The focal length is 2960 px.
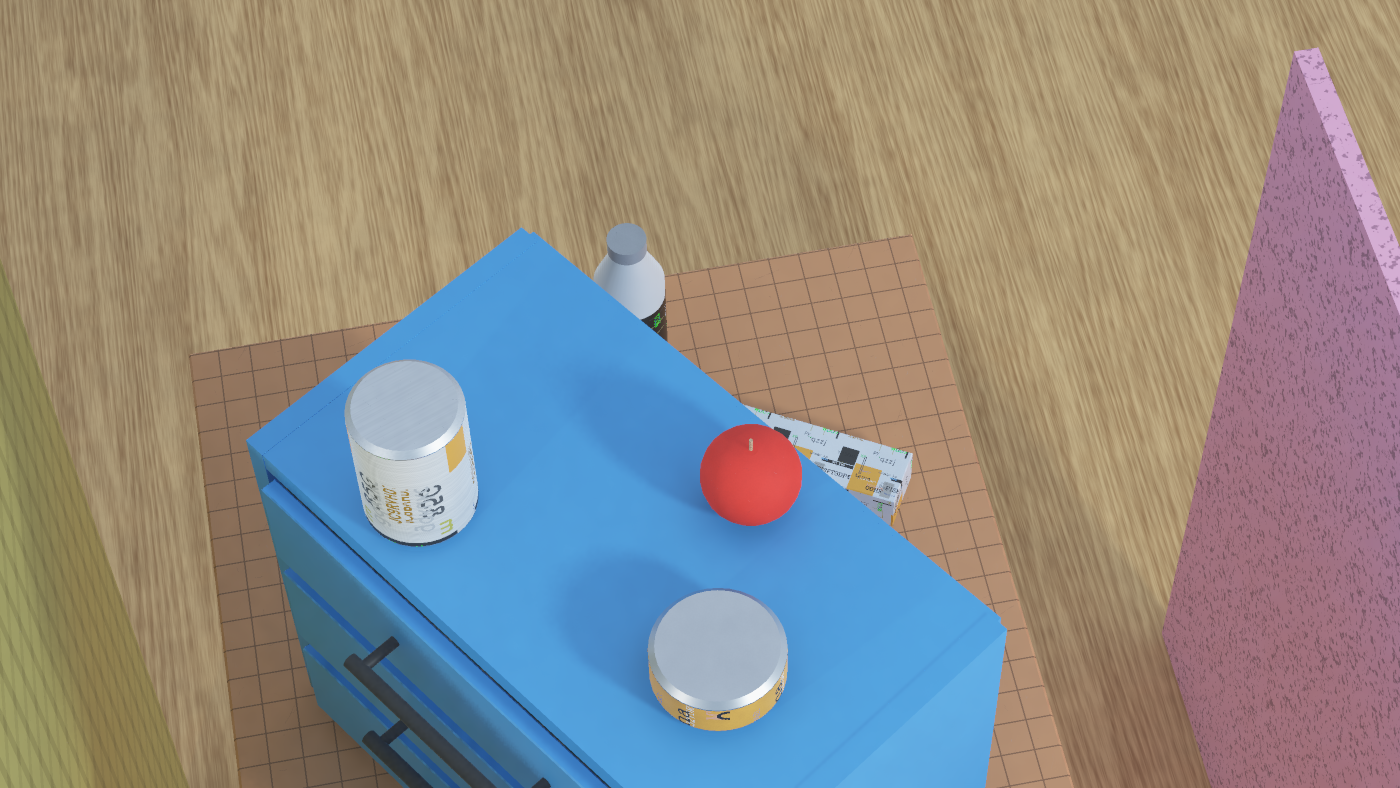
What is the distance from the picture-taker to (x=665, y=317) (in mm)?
2295

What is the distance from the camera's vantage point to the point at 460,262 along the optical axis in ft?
11.19

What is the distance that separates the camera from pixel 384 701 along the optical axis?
188.3cm

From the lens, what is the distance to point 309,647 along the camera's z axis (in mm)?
2103

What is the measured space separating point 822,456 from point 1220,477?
0.65m

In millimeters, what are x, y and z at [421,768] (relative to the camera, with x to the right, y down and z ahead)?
(-194, 261, 2063)

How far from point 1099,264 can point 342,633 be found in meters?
1.59

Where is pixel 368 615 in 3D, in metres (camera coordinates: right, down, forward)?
(-0.215, 0.144, 1.921)

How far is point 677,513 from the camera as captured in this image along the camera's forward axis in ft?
6.20

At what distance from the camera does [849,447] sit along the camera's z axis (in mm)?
2271

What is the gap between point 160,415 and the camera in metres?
3.30

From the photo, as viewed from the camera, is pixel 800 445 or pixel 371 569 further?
pixel 800 445

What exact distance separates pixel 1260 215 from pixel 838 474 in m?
0.50

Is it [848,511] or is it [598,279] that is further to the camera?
[598,279]

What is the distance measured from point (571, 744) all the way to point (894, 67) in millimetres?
1883

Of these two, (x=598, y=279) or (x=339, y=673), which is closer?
(x=339, y=673)

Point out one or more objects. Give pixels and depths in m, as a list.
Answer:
- can [717, 659]: 1.790 m

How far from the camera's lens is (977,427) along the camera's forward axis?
128.77 inches
